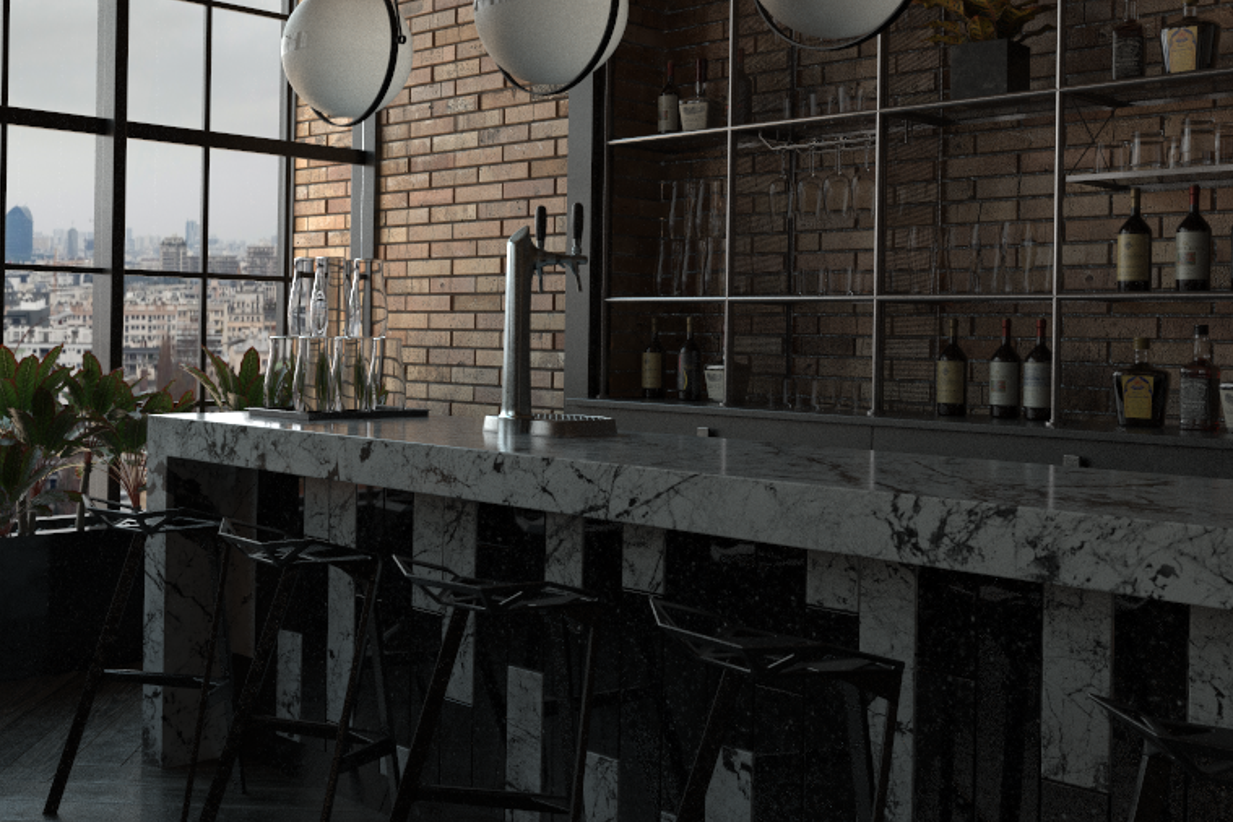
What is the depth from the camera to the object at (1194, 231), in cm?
390.0
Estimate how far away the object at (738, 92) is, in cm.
500.2
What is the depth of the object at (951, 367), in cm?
439.3
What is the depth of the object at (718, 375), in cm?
500.2
